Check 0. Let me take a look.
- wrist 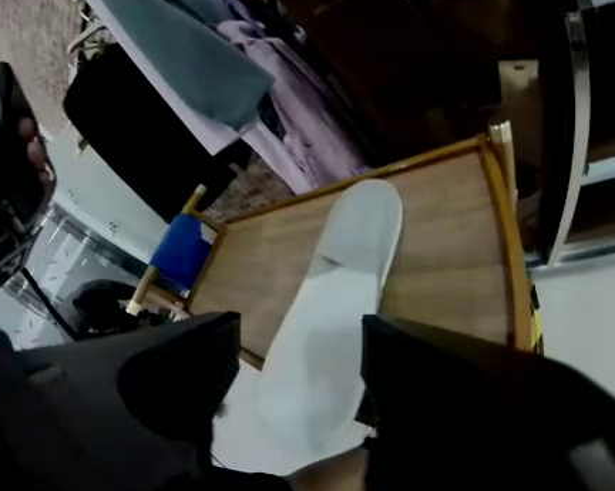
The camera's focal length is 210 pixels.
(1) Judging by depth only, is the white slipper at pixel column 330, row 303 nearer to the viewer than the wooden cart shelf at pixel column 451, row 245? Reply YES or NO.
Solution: NO
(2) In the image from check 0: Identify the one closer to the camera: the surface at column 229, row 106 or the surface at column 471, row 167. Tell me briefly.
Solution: The surface at column 471, row 167, I think.
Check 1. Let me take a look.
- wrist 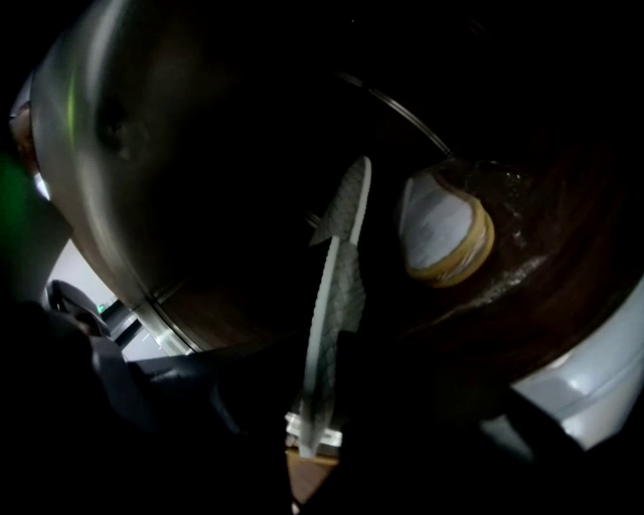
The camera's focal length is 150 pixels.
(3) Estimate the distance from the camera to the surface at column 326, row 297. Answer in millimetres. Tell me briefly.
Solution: 97 mm from the camera.
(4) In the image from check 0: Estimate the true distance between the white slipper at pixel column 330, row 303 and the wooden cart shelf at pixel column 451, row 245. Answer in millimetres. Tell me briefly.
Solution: Approximately 137 mm.
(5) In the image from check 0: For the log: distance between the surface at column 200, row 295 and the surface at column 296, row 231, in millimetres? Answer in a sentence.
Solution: It comes to 324 mm.
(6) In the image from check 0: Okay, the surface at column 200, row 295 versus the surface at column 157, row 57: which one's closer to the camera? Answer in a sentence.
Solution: The surface at column 157, row 57 is closest.
